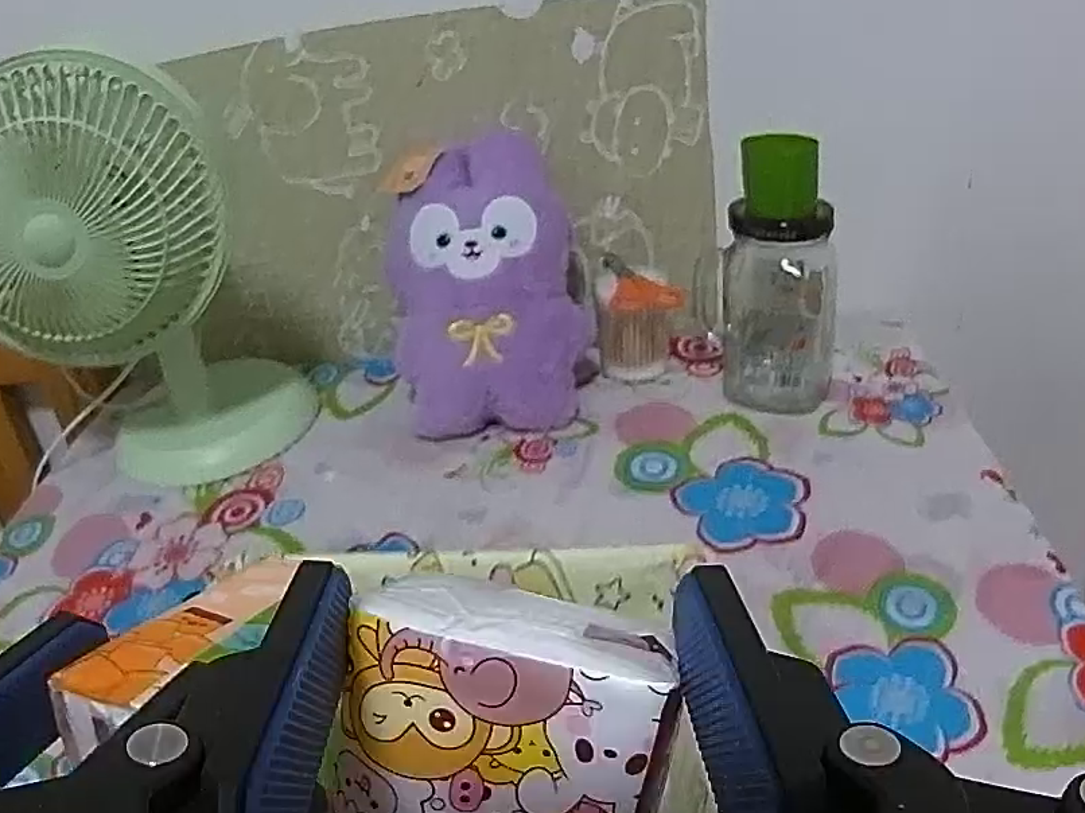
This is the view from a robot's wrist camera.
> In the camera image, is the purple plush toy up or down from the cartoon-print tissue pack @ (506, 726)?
up
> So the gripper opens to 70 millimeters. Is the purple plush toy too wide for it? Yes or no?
yes
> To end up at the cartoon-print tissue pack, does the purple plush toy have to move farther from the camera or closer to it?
closer
